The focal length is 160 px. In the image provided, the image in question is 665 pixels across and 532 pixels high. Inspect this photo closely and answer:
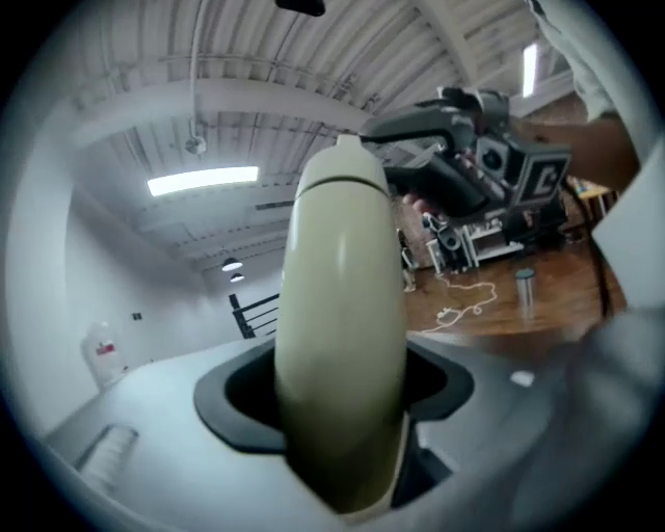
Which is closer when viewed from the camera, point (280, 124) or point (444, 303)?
point (280, 124)

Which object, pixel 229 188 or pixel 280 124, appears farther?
pixel 229 188

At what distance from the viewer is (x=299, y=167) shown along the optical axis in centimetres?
249.6

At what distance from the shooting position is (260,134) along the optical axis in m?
1.520

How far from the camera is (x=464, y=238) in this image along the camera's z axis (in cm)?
254.2

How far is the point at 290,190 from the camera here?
2882 millimetres

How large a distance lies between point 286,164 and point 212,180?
54.04 inches

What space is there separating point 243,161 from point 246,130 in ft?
1.752

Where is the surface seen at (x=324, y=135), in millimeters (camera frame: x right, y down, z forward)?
(-143, -1848, 1951)

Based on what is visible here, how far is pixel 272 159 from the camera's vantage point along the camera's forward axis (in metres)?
2.042

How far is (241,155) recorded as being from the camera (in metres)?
1.701

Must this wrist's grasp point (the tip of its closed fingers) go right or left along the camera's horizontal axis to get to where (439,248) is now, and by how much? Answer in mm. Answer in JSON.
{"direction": "right", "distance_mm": 2437}

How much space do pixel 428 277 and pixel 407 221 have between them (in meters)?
1.607

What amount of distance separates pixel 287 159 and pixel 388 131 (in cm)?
265.9

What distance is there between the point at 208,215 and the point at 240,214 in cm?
70.7

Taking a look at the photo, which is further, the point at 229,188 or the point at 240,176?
the point at 229,188

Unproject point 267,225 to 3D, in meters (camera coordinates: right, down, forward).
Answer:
(-1.885, -0.974, 4.168)

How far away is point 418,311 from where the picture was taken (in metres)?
2.076

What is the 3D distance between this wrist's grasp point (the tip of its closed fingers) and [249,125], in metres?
2.232

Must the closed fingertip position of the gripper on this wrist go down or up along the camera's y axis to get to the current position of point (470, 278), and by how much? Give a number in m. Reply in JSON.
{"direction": "down", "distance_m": 0.258}

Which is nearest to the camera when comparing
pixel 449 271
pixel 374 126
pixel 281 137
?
pixel 374 126

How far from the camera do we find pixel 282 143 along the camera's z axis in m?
1.823

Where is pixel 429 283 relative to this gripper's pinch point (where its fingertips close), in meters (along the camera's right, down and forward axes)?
(1.954, 0.417, 2.809)

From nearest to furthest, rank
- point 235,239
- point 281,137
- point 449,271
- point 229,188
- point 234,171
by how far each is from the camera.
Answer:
point 234,171
point 281,137
point 229,188
point 449,271
point 235,239

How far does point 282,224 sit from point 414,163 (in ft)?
12.400

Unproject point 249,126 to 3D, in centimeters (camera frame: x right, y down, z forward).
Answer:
(-97.3, -154.9, 133.9)

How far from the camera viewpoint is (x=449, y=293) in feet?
6.801
